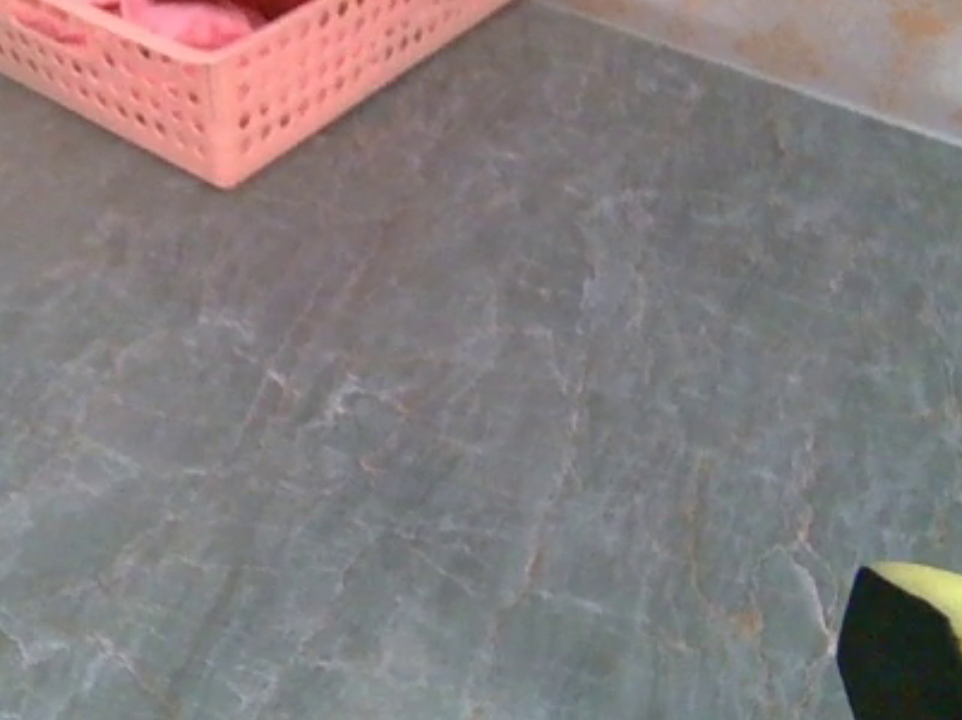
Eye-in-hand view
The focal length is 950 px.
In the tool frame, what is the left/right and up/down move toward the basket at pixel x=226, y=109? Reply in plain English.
Go 70 mm to the left and 54 mm down.

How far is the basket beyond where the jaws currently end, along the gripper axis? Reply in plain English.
Roughly 358 mm ahead of the tips.

